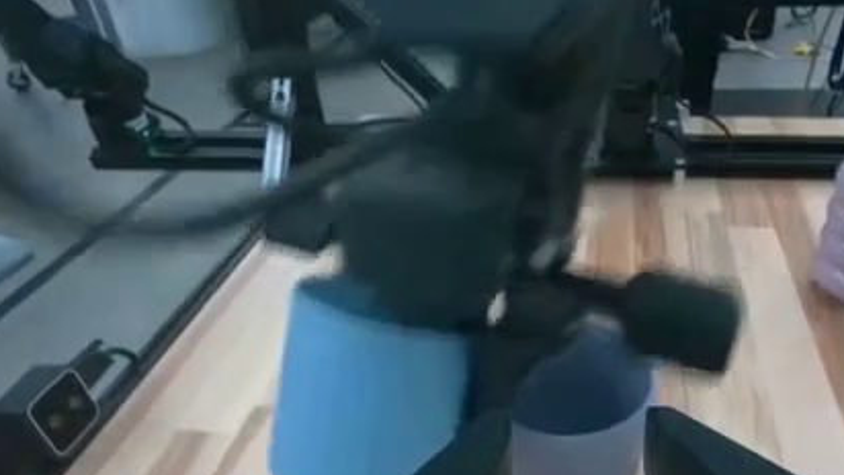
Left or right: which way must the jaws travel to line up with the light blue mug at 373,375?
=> left
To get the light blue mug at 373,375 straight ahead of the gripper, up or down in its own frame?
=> down
